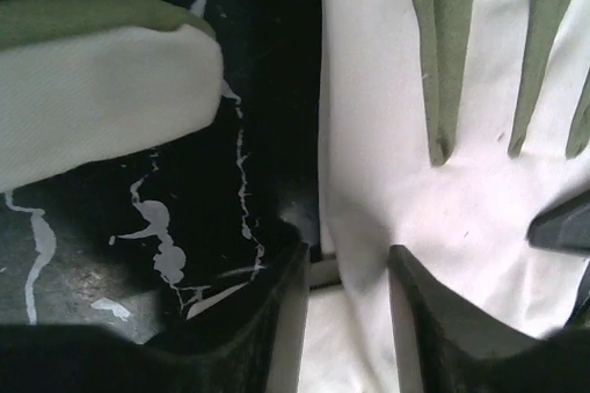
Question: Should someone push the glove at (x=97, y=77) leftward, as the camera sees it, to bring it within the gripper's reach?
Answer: No

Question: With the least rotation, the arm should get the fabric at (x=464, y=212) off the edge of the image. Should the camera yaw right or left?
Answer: Left

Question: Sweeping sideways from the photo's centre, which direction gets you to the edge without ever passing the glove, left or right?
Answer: Right

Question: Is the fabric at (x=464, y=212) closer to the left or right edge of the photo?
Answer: Right

